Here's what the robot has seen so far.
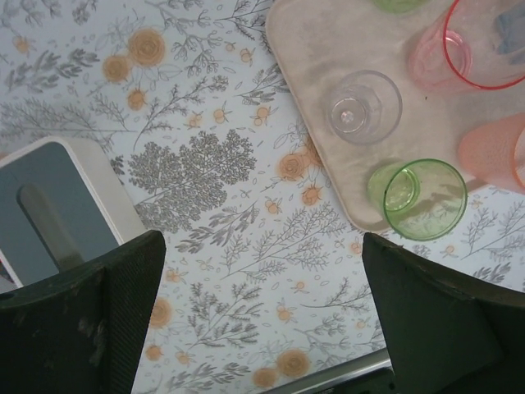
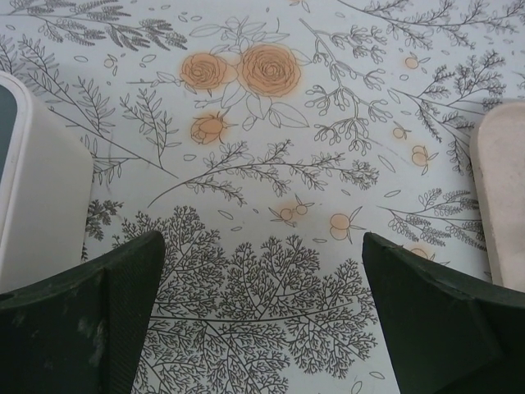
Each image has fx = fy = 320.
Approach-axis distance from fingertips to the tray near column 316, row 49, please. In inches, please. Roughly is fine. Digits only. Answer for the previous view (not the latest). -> 10
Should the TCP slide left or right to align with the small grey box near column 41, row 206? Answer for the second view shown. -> left
